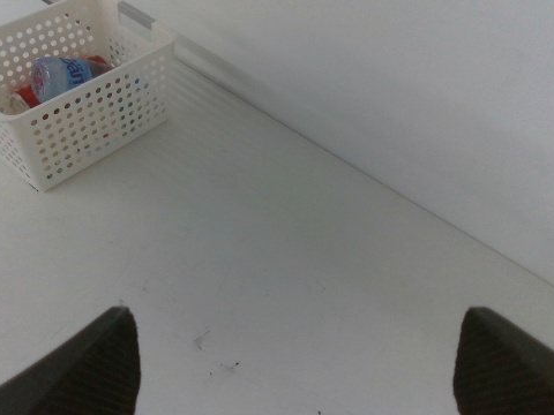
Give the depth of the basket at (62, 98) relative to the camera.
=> Roughly 618 mm from the viewpoint.
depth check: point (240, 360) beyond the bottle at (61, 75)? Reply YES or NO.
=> NO
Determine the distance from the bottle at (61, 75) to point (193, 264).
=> It's about 305 mm.
